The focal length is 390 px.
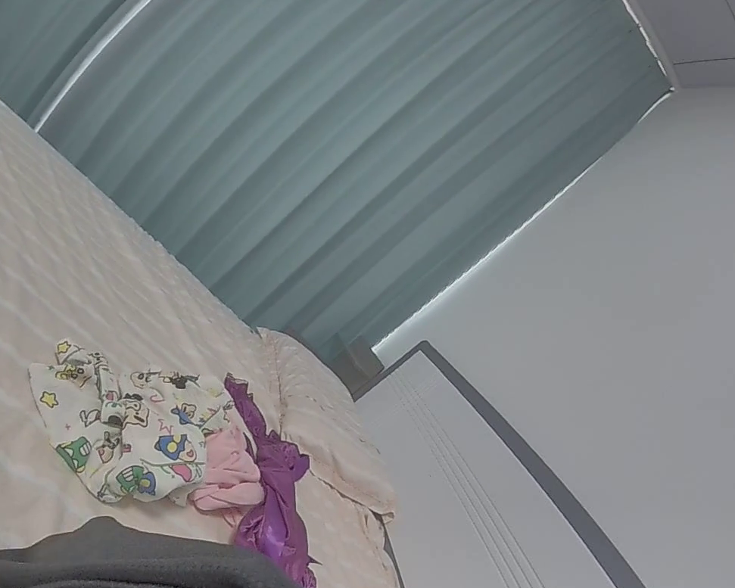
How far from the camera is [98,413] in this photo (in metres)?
0.391

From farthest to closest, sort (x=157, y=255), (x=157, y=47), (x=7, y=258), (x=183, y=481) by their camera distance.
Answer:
(x=157, y=47) → (x=157, y=255) → (x=7, y=258) → (x=183, y=481)

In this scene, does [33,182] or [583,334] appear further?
[583,334]

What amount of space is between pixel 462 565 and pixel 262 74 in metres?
1.779

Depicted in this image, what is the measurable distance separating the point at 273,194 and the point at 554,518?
148.9 cm

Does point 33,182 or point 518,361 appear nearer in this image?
point 33,182

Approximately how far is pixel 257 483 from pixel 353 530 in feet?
1.383

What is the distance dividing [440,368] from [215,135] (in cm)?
125.5

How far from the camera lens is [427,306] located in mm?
1899

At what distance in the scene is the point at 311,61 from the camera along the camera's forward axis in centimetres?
155.4

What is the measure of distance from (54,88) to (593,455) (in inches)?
86.27

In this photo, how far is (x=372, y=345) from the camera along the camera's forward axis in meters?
1.920

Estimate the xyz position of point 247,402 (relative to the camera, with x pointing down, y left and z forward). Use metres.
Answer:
(0.239, 0.267, 0.833)

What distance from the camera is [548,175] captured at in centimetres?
190.9

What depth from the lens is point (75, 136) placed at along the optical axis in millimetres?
1364

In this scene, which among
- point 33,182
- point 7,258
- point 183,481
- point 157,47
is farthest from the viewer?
point 157,47

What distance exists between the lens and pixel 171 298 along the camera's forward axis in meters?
0.972

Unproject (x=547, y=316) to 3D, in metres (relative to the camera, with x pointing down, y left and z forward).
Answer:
(0.053, -0.594, 1.296)

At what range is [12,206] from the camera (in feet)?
1.992

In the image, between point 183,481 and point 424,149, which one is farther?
point 424,149

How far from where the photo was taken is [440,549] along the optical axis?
79.0 centimetres

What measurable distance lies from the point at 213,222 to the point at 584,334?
1.420 m

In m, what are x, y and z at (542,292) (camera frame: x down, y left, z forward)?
(-0.025, -0.624, 1.418)
